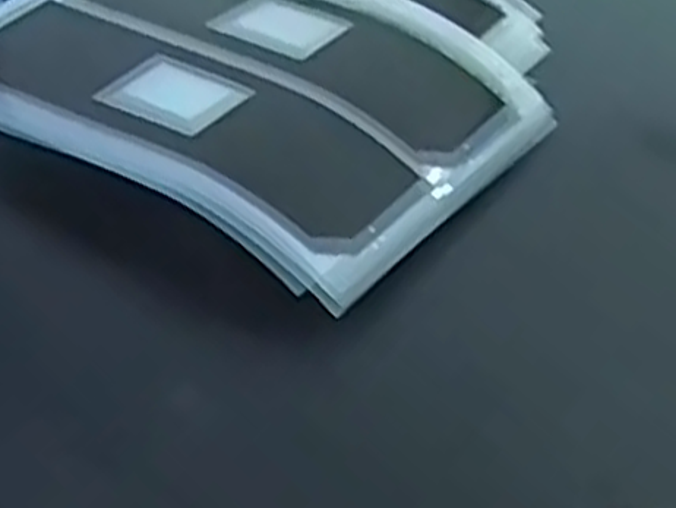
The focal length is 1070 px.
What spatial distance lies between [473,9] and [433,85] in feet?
0.251

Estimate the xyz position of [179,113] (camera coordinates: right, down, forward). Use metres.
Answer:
(-0.079, -0.070, 0.537)

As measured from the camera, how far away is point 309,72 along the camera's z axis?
1.918 feet

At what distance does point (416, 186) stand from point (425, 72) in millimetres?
94

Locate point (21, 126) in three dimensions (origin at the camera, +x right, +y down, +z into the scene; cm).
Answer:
(-17.3, -6.9, 58.6)

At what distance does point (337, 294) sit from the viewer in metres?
0.480

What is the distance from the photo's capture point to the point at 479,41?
61.5cm

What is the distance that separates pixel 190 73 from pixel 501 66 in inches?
6.87

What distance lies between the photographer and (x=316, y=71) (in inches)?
23.05

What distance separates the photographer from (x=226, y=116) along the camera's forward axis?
54.2cm

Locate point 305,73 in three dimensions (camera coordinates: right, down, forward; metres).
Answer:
(-0.018, -0.097, 0.583)

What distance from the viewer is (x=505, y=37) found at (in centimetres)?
63.6

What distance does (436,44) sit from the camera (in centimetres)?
60.5

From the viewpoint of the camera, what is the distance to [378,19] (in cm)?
60.0

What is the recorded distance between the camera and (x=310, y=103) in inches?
22.06
